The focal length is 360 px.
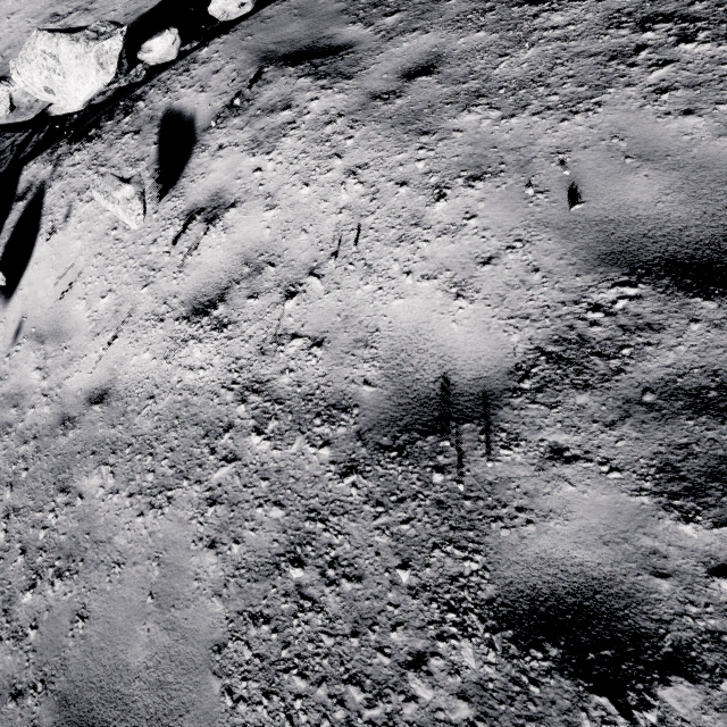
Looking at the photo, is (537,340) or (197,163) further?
(197,163)

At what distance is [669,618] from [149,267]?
4.49 metres

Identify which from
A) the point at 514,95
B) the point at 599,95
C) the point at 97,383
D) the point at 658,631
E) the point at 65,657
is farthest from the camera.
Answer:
the point at 97,383

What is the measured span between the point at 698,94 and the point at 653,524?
2748 millimetres

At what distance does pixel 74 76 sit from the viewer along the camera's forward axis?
4031mm

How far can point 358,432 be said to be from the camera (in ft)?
7.50

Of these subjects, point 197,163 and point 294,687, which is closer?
point 294,687

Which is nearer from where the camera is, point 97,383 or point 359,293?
point 359,293

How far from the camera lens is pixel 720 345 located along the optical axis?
69.2 inches

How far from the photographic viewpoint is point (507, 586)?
1.68m

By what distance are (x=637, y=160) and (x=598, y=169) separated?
230 millimetres

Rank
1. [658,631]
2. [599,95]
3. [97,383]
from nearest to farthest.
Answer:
1. [658,631]
2. [599,95]
3. [97,383]

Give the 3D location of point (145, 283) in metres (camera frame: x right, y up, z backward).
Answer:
(-2.16, 0.79, -3.60)

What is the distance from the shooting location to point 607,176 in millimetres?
2297

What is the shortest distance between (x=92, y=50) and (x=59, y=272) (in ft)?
7.83

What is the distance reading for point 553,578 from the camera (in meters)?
1.63

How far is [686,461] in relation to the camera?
1643mm

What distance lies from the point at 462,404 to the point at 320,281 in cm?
142

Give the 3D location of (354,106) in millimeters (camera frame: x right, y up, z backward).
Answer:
(-75, 2278, -3219)

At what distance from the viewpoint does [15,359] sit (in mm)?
4125

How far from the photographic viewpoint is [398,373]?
2.34 meters

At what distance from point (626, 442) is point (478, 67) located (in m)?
3.13

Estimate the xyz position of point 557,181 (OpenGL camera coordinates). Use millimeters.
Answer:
(1265, 1191, -2375)
